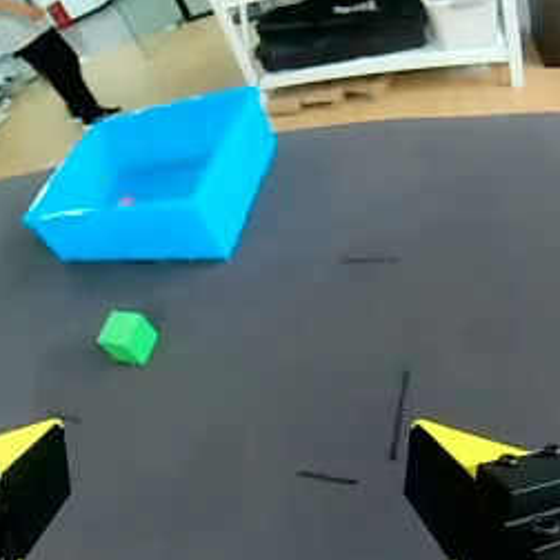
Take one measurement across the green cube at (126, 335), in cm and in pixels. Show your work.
Physical size ≈ 4.7 cm
Opposite edges: (102, 325), (155, 349)
Apparent size = √((155 − 102)² + (349 − 325)²) = 58 px
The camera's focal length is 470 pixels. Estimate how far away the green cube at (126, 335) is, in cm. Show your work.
Depth = focal length × physical size / apparent size = 470 × 4.7 / 58 = 38.1 cm
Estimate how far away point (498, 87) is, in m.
1.54
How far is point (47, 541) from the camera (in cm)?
28.1
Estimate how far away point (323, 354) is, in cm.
30.9
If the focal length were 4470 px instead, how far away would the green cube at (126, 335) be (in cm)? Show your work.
Depth = focal length × physical size / apparent size = 4470 × 4.7 / 58 = 362.2 cm
